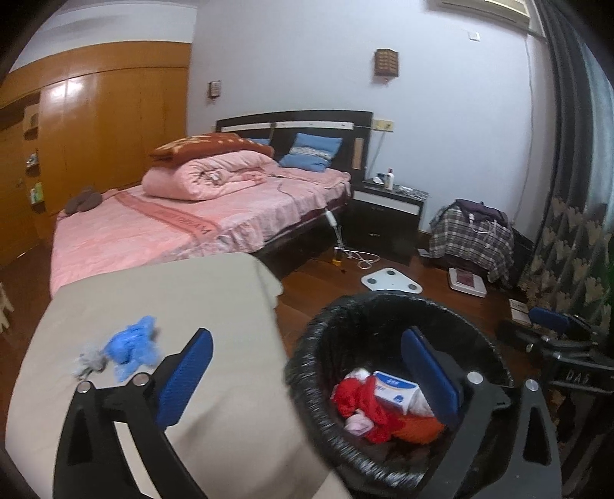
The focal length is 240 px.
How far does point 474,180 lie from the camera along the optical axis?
1.322 metres

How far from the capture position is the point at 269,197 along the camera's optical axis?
1204mm

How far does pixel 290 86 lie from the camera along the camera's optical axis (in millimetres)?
1767

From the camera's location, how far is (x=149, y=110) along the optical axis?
84.77 inches

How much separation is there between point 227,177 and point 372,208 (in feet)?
3.027

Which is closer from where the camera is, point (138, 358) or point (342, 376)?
point (138, 358)

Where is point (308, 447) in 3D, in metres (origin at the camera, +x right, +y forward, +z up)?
(0.002, 0.195, -0.200)

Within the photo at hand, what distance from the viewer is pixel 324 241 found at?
5.152 ft

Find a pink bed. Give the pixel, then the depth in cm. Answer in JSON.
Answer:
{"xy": [192, 227], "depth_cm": 84.4}

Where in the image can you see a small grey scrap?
(88, 363)

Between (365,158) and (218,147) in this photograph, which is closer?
(218,147)

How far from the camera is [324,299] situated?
1195 millimetres

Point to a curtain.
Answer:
(568,250)

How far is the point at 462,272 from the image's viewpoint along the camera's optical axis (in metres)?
1.363

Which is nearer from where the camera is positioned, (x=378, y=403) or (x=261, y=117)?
(x=378, y=403)

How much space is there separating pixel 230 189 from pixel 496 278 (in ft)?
5.923

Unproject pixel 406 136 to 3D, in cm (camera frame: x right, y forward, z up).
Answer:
(75.0, 146.9, 93.3)

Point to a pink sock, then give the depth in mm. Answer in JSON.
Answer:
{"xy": [359, 424], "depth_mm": 297}

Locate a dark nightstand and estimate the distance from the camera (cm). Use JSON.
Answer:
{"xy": [388, 215], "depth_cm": 144.4}

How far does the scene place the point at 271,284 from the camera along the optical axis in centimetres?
55.3

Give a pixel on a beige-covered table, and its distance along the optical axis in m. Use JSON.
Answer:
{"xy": [192, 292], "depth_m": 0.414}

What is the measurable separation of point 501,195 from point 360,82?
1394 mm

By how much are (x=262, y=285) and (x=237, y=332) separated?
5.76 inches
